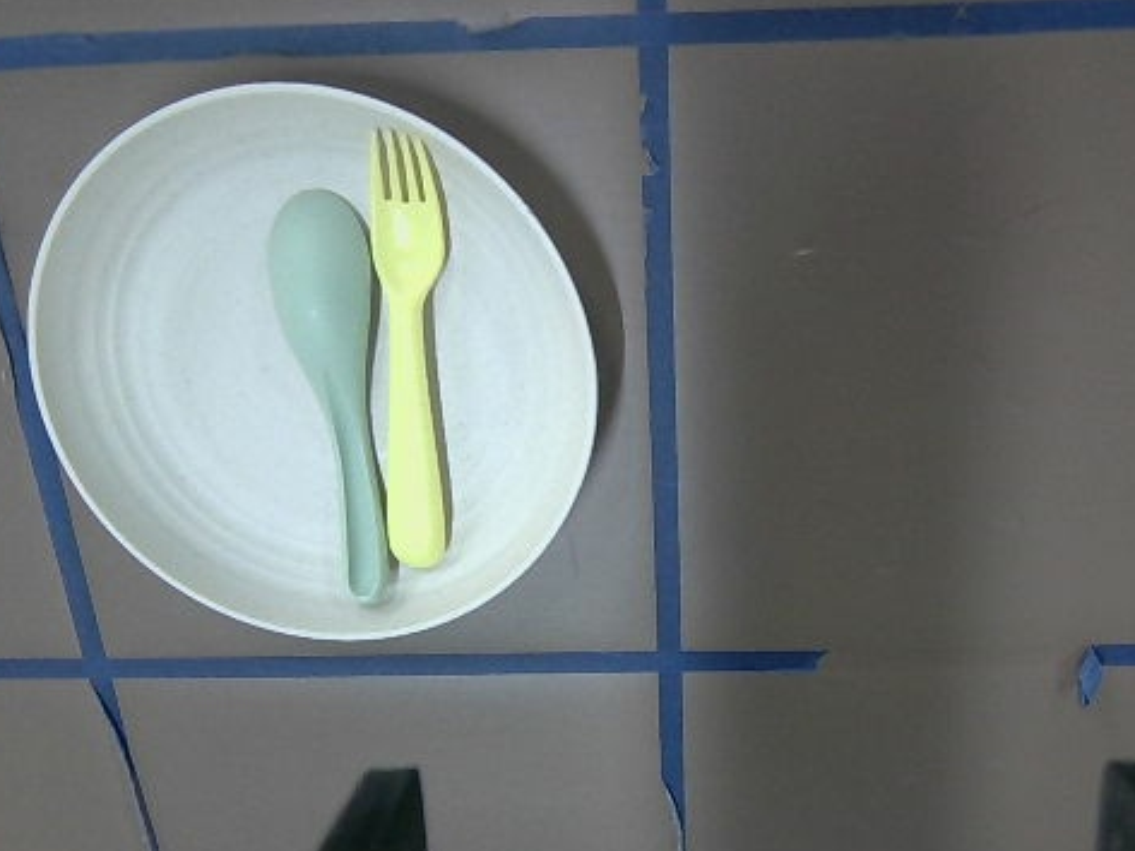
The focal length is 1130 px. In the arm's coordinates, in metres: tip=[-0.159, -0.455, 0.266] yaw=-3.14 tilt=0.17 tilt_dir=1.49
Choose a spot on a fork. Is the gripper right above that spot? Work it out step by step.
Fork: pixel (405, 183)
Spot straight below the gripper: (734, 357)
Offset right in the image ≈ -0.110 m
Offset up in the image ≈ 0.063 m
Image right, in the arm's axes = (cos(yaw), sin(yaw)) = (cos(-3.14), sin(-3.14)) = (-1.000, -0.002)
Image up, in the arm's axes = (-sin(yaw), cos(yaw)) = (0.002, -1.000)
Move = offset right * image right + offset up * image up = -0.110 * (-1.000, -0.002) + 0.063 * (0.002, -1.000) = (0.110, -0.063) m
Target = tip + move = (-0.159, -0.455) + (0.110, -0.063) = (-0.049, -0.518) m
Length of the move = sqrt(0.110^2 + (-0.063)^2) = 0.127 m
Lined up (within 0.02 m)? 0.127 >= 0.02, so no
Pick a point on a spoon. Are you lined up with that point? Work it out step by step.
Spoon: pixel (318, 251)
Spot straight below the gripper: (734, 357)
Offset right in the image ≈ -0.142 m
Offset up in the image ≈ 0.042 m
Image right, in the arm's axes = (cos(yaw), sin(yaw)) = (cos(-3.14), sin(-3.14)) = (-1.000, -0.002)
Image up, in the arm's axes = (-sin(yaw), cos(yaw)) = (0.002, -1.000)
Move = offset right * image right + offset up * image up = -0.142 * (-1.000, -0.002) + 0.042 * (0.002, -1.000) = (0.142, -0.042) m
Target = tip + move = (-0.159, -0.455) + (0.142, -0.042) = (-0.017, -0.497) m
Length of the move = sqrt(0.142^2 + (-0.042)^2) = 0.148 m
Lined up (within 0.02 m)? 0.148 >= 0.02, so no
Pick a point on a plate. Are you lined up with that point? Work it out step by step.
Plate: pixel (186, 426)
Spot straight below the gripper: (734, 357)
Offset right in the image ≈ -0.203 m
Offset up in the image ≈ -0.023 m
Image right, in the arm's axes = (cos(yaw), sin(yaw)) = (cos(-3.14), sin(-3.14)) = (-1.000, -0.002)
Image up, in the arm's axes = (-sin(yaw), cos(yaw)) = (0.002, -1.000)
Move = offset right * image right + offset up * image up = -0.203 * (-1.000, -0.002) + (-0.023) * (0.002, -1.000) = (0.203, 0.023) m
Target = tip + move = (-0.159, -0.455) + (0.203, 0.023) = (0.044, -0.432) m
Length of the move = sqrt(0.203^2 + 0.023^2) = 0.204 m
Lined up (within 0.02 m)? 0.204 >= 0.02, so no
